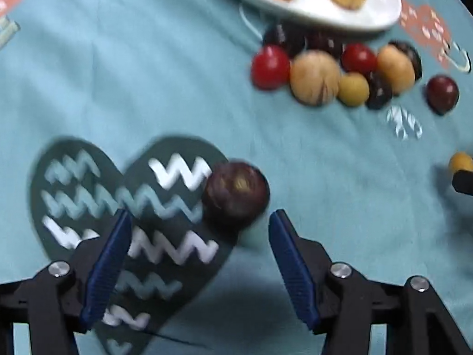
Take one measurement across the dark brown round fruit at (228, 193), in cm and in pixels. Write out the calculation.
Physical span ≈ 3.5 cm
Endpoints: (205, 185), (266, 206)
Apparent span = √((266 - 205)² + (206 - 185)²) = 65 px
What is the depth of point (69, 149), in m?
0.177
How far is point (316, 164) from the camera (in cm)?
18.6
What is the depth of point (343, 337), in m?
0.048
